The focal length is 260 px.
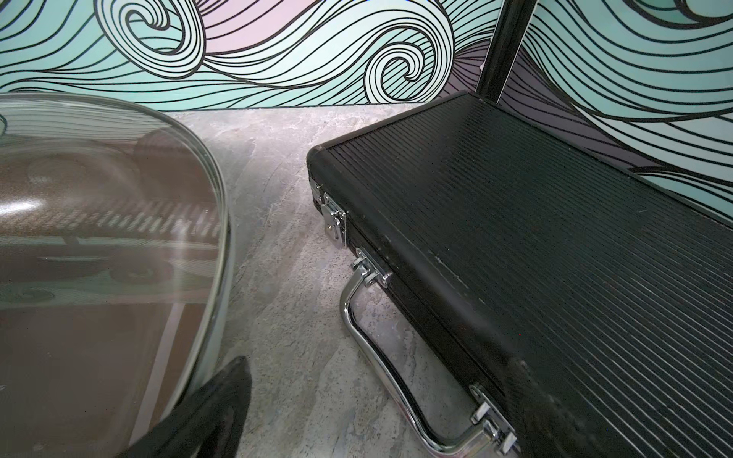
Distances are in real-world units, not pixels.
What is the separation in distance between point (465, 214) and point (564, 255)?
0.202 feet

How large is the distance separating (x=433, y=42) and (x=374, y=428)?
1.471 feet

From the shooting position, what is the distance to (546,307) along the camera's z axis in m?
0.134

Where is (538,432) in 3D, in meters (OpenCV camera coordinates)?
(0.048, 0.056, 0.074)

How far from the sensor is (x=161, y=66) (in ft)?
1.166

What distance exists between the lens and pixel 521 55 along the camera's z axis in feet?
1.194

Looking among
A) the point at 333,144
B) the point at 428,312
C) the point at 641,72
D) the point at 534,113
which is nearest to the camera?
the point at 428,312

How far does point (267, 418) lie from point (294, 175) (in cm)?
20.3

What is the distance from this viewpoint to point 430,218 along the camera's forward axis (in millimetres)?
168

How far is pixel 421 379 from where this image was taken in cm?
16.2

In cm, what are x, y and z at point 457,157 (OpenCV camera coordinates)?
(7.0, -5.3, 21.3)

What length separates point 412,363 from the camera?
0.547 ft

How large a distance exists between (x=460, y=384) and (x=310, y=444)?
3.52 inches

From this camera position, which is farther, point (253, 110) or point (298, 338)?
point (253, 110)

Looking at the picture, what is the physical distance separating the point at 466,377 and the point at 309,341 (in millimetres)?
98

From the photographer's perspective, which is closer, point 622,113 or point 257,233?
point 257,233

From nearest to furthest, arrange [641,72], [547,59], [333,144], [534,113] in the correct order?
1. [333,144]
2. [641,72]
3. [547,59]
4. [534,113]

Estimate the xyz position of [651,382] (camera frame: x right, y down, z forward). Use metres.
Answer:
(0.124, 0.065, 0.115)

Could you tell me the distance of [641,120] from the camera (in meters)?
0.255

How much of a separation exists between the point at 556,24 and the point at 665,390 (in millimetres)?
371

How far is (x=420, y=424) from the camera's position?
0.469ft

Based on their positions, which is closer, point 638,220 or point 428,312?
point 428,312

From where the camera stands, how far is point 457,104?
27.8 centimetres
